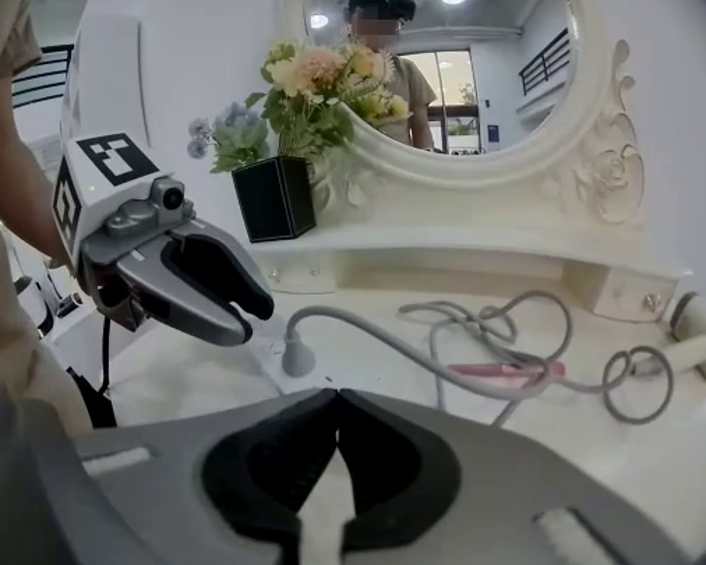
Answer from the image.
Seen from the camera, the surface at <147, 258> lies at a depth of 10.7 centimeters.
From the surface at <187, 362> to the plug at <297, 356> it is 19.1 centimeters.
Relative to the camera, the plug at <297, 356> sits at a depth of 17.1 centimeters.
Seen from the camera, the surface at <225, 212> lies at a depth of 43.2 centimeters.
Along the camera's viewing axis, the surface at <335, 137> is 25.1 centimeters out.
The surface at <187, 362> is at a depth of 22.8 centimeters.
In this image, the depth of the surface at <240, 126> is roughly 29.7 centimeters.
